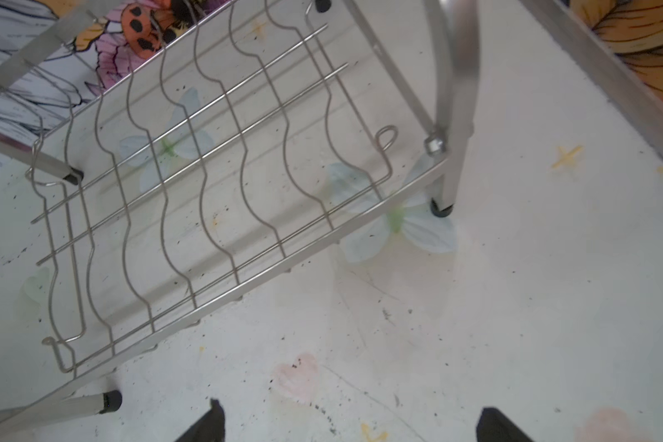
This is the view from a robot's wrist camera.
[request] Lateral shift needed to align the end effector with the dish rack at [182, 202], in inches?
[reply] Roughly 6.6 inches left for the dish rack at [182, 202].
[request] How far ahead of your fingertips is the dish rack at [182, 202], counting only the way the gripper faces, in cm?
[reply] 20.4 centimetres forward.
